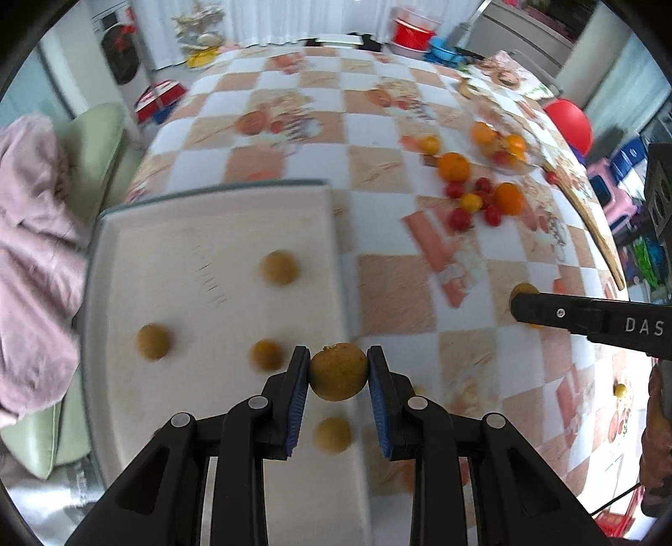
> Work out how far the surface at <301, 193> is from the surface at <321, 416>. Reply in plain English.
In the real scene, the surface at <301, 193> and the surface at <321, 416> are separated by 6.6 inches, point to point.
> Work out how far the surface at <397, 378> is from the surface at <230, 110>. Reply in plain English.
In the real scene, the surface at <397, 378> and the surface at <230, 110> are separated by 13.7 inches, point to point.
> Work out how far the surface at <556, 290> is from the surface at <395, 143>. Reply in plain English.
In the real scene, the surface at <556, 290> and the surface at <395, 143> are separated by 10.0 inches, point to point.
> Estimate depth: the surface at <518, 328>. Reply in plain English.
The surface at <518, 328> is at a depth of 8.0 inches.
